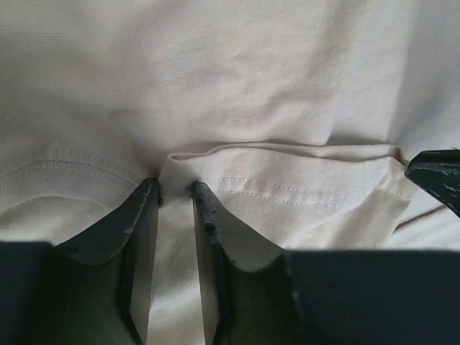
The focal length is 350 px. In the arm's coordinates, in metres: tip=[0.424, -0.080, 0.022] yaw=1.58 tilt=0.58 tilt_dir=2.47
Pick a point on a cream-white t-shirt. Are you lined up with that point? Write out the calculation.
Cream-white t-shirt: pixel (276, 67)
Where the gripper would land: (172, 186)
Offset right in the picture ≈ 0.048 m
Offset up in the picture ≈ 0.049 m
Picture right, in the arm's axes = (cos(yaw), sin(yaw)) = (cos(1.58), sin(1.58)) = (-0.009, 1.000)
Picture up, in the arm's axes = (-sin(yaw), cos(yaw)) = (-1.000, -0.009)
Move = offset right × picture right + offset up × picture up = 0.048 × (-0.009, 1.000) + 0.049 × (-1.000, -0.009) = (-0.049, 0.048) m
Goal = tip + move = (0.424, -0.080) + (-0.049, 0.048) = (0.375, -0.032) m
Length of the move = √((-0.049)² + 0.048²) = 0.069 m
Lined up (within 0.02 m)? 0.069 ≥ 0.02, so no
